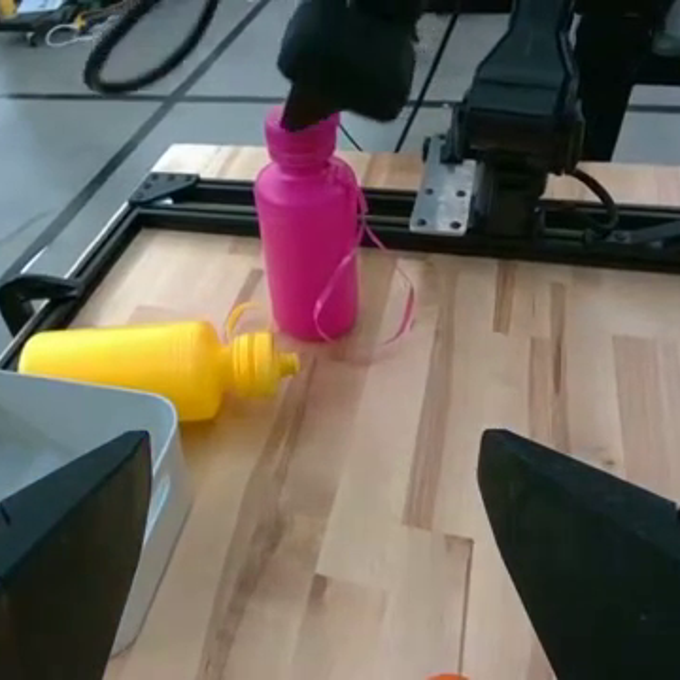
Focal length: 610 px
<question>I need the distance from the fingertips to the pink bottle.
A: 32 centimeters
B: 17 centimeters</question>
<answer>A</answer>
